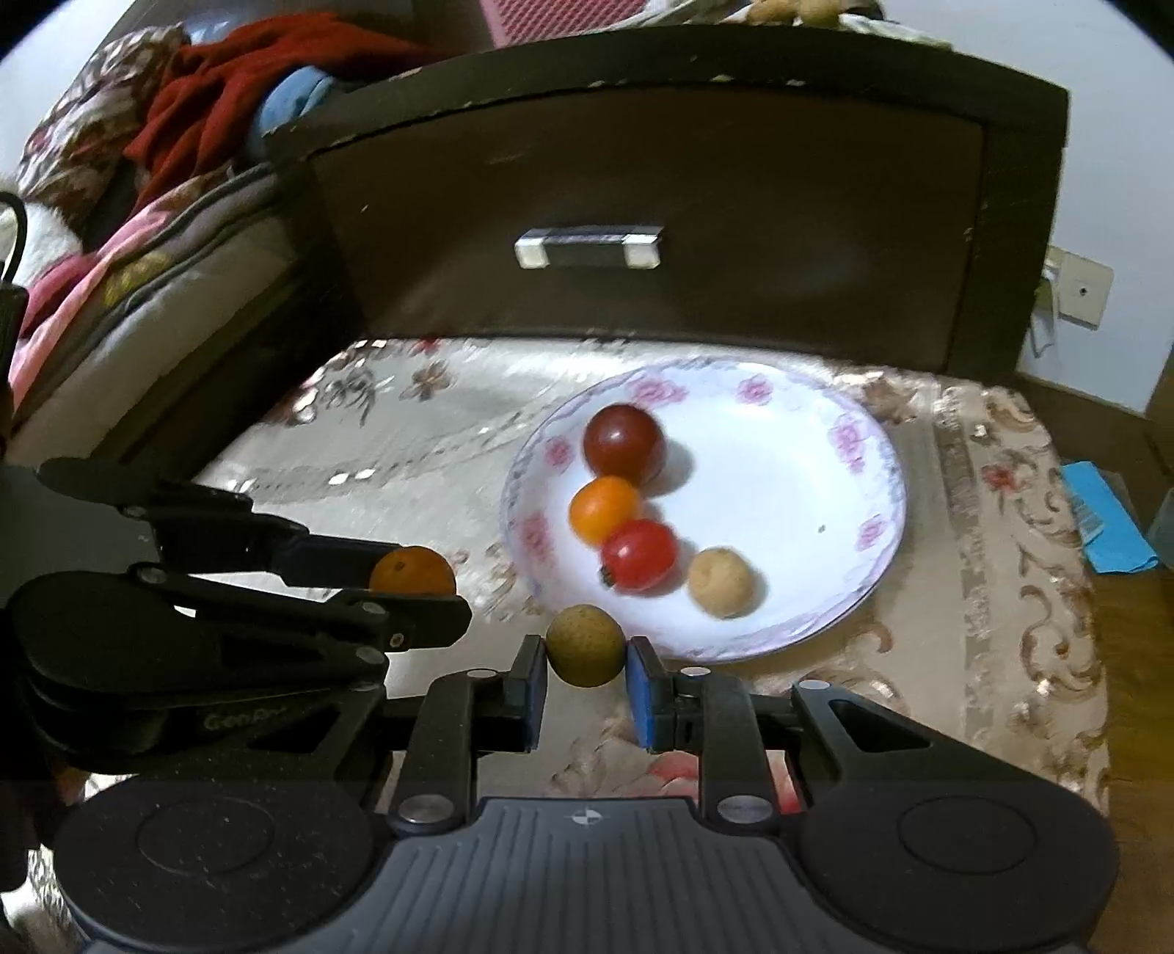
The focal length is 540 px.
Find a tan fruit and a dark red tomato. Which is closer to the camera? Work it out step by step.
Tan fruit: at (723, 584), depth: about 19.8 cm
Dark red tomato: at (621, 439), depth: about 24.2 cm
Compare the depths: 19.8 < 24.2
Answer: tan fruit
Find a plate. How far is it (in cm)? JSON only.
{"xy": [780, 468], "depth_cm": 25.2}
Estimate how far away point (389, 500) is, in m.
0.300
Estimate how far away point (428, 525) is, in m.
0.283
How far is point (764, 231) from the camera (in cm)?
25.6
